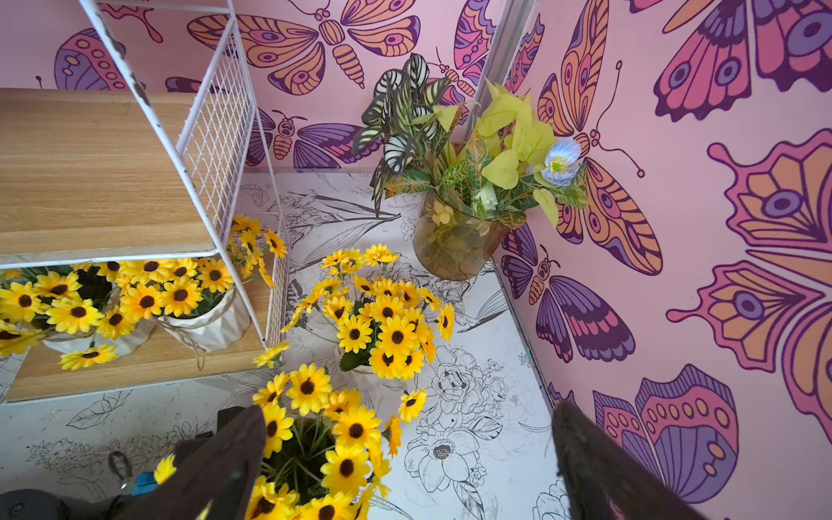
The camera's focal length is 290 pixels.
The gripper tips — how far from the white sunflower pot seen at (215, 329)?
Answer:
35.5 cm
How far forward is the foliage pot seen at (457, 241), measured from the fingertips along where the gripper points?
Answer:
34.7 cm
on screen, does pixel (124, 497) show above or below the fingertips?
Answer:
below
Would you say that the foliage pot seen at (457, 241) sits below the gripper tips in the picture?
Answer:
no
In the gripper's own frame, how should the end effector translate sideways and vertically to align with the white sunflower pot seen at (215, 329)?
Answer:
left: 24.0 cm, then down: 14.8 cm
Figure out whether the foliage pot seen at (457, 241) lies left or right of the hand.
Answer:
right
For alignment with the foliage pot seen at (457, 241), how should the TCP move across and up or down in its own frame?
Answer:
right: 7.2 cm, then down: 9.4 cm
